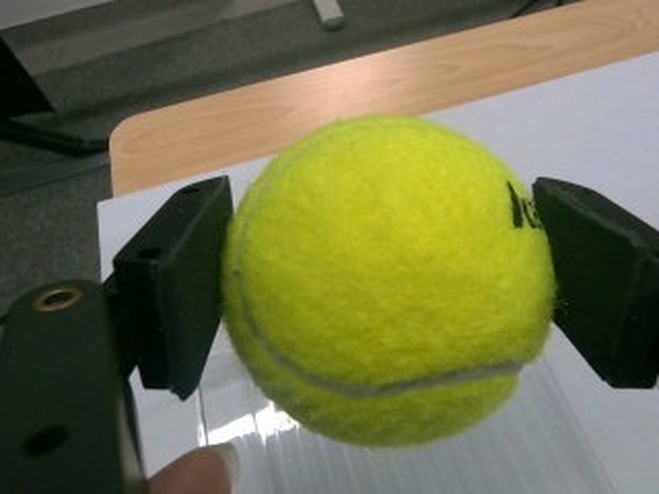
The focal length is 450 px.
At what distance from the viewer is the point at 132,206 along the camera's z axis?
11.96 inches

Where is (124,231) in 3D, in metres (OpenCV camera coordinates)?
(-0.131, -0.010, 0.293)

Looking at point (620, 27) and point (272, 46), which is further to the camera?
point (272, 46)

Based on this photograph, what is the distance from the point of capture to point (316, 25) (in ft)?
4.771

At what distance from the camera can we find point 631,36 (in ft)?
1.242

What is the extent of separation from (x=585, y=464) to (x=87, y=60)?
167.0 centimetres

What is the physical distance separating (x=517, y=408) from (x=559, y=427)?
21 mm

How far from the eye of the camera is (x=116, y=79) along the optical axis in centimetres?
139.0

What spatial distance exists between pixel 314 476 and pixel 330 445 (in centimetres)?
1.5

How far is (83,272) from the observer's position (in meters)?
1.040

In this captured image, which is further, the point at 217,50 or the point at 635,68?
the point at 217,50

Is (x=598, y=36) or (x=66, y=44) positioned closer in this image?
(x=598, y=36)

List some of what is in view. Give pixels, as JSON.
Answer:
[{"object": "yellow-green tennis ball", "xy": [384, 278]}]

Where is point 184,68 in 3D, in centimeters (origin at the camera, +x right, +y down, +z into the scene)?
(-44.2, -54.7, 139.0)

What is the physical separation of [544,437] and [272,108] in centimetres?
30.1

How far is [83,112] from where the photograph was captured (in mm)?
1328

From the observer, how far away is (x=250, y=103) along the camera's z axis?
0.374m

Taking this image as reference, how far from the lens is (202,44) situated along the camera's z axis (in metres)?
1.442
